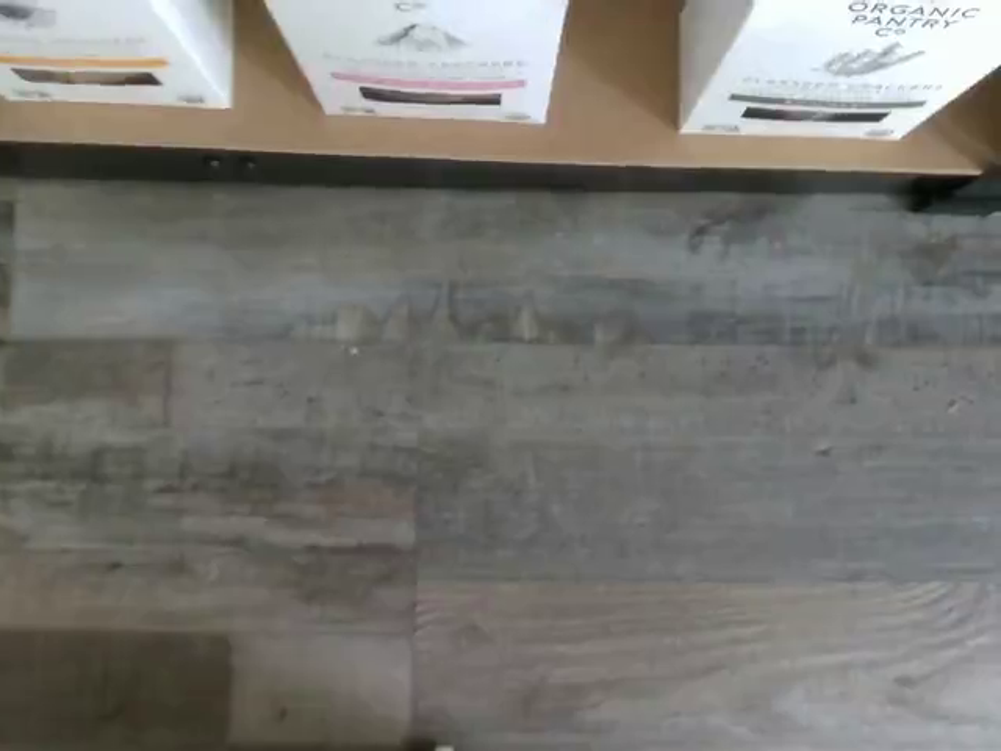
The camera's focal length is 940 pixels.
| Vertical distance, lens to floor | 0.57 meters |
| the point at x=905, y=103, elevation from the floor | 0.14 meters |
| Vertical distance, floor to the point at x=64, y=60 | 0.13 meters |
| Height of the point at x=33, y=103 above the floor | 0.08 meters |
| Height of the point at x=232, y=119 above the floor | 0.07 meters |
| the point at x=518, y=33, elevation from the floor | 0.19 meters |
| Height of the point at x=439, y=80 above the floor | 0.14 meters |
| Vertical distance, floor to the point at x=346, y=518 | 0.00 meters |
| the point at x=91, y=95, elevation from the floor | 0.09 meters |
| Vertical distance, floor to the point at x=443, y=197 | 0.00 meters |
